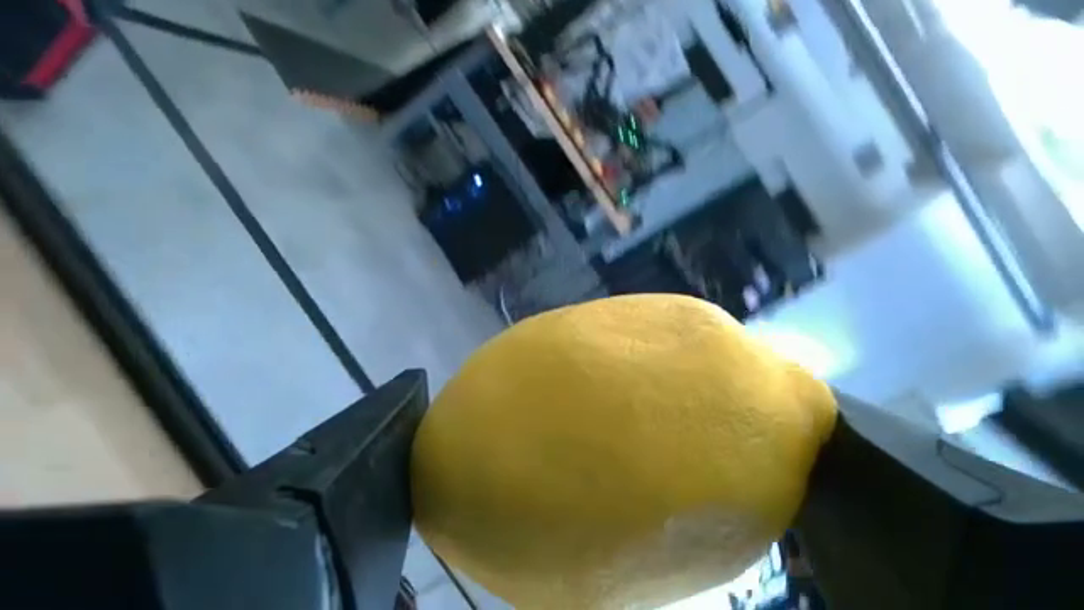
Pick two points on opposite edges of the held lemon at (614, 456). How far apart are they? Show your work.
Real size ≈ 5.3 cm
Edge pixels: (470, 356), (757, 555)
Size in pixels = √((757 − 470)² + (555 − 356)²) = 349 px
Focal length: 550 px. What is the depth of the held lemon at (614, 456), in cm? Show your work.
Depth = focal length × real size ÷ size in pixels = 550 × 5.3 ÷ 349 = 8.4 cm
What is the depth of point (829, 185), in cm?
294.0
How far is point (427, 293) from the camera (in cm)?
254.6
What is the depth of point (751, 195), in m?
2.965
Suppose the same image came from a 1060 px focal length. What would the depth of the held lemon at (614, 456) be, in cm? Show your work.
Depth = focal length × real size ÷ size in pixels = 1060 × 5.3 ÷ 349 = 16.1 cm
